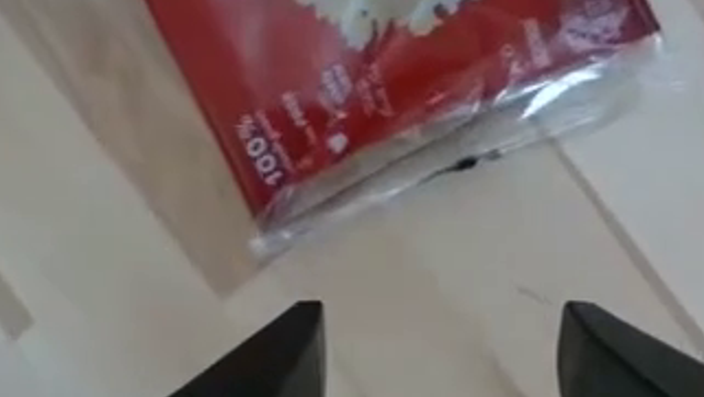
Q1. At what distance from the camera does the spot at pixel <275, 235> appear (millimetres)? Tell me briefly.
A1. 173 millimetres from the camera.

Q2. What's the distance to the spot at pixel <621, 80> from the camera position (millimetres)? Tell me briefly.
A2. Roughly 158 millimetres.

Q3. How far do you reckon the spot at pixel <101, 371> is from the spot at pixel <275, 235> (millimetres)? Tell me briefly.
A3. Approximately 57 millimetres.

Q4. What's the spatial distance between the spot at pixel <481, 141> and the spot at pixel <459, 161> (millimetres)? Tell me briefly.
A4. Roughly 7 millimetres.

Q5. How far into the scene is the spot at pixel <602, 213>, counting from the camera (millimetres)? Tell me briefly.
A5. 159 millimetres, roughly.

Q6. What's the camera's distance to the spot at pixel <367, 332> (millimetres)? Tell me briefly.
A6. Around 169 millimetres.

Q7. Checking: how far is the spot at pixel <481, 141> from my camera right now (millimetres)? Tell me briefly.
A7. Somewhere near 164 millimetres.

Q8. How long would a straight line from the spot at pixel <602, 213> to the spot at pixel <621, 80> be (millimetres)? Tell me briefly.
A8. ~30 millimetres

